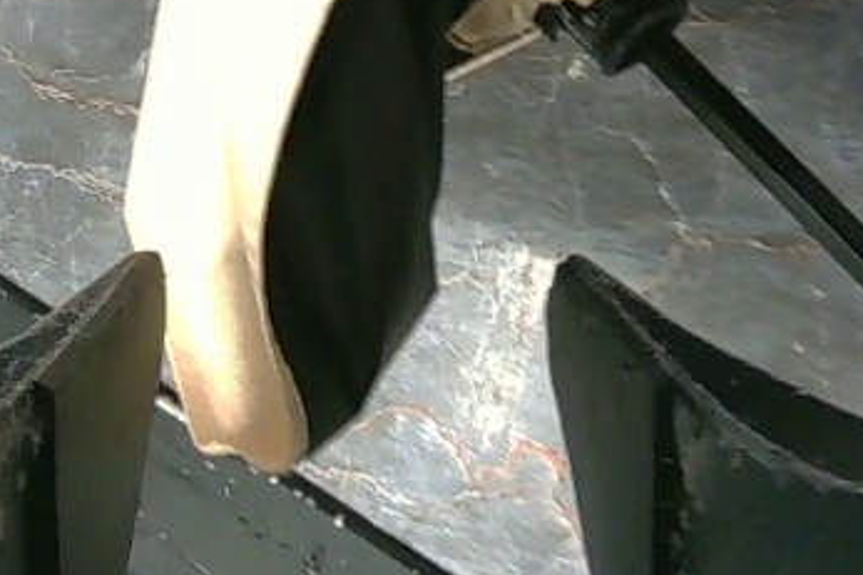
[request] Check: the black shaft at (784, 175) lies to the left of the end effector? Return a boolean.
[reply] False
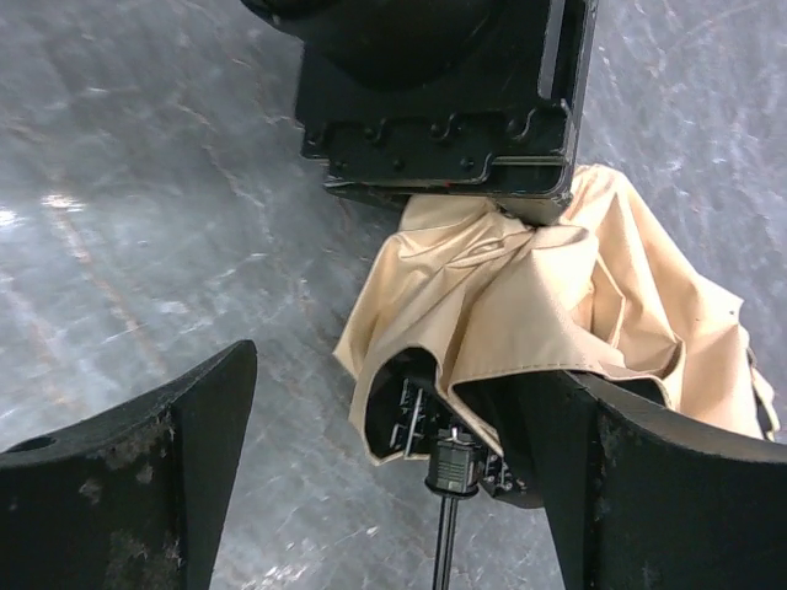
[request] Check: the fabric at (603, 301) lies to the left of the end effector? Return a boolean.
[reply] False
